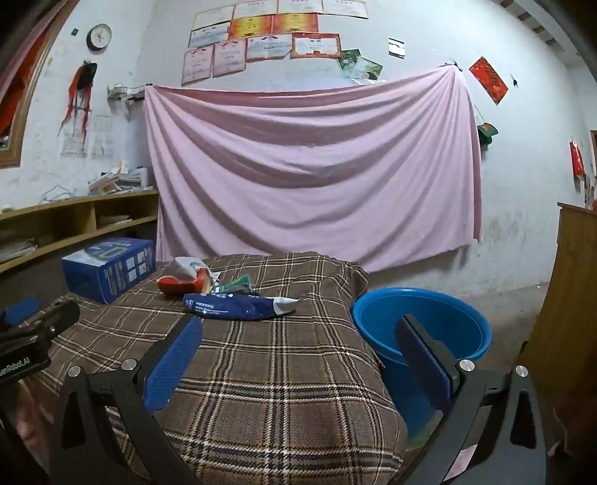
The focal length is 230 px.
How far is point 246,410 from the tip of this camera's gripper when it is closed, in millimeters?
91

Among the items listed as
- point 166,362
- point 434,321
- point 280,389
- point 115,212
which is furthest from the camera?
point 115,212

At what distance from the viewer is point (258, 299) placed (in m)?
0.28

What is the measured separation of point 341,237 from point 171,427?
1.02 metres

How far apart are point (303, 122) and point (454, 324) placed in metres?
0.99

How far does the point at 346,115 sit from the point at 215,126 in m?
0.64

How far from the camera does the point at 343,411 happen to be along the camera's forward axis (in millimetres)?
136

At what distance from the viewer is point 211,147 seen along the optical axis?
98.9 cm

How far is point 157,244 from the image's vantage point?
40.15 inches

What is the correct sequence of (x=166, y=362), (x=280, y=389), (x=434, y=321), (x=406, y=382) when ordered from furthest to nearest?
(x=434, y=321), (x=406, y=382), (x=280, y=389), (x=166, y=362)

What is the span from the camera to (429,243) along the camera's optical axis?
1050mm

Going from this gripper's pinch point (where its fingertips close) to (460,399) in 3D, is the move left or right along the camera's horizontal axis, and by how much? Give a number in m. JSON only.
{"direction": "right", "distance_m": 0.048}

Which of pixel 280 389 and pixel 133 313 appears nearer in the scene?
pixel 280 389

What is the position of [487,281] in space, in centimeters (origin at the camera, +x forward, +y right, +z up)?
(115.9, 131.0, -22.6)

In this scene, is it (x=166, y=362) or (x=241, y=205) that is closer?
(x=166, y=362)

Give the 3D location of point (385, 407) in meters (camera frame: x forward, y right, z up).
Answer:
(0.151, 0.077, -0.136)

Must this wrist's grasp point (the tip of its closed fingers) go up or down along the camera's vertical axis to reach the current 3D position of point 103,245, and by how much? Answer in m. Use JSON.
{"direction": "up", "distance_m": 0.045}

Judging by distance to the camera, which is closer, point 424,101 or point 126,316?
point 126,316

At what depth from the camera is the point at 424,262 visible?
1.15 m

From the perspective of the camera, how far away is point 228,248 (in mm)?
1053

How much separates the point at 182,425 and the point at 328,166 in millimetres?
1050

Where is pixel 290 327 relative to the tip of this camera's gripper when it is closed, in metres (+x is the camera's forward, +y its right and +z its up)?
(0.132, -0.008, -0.057)

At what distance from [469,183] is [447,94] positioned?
0.54m

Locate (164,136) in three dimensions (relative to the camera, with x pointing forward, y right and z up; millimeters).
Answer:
(943, -680, 580)

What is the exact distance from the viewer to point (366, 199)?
104.5 cm

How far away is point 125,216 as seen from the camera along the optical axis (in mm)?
851

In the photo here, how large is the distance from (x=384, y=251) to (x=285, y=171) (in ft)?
2.00
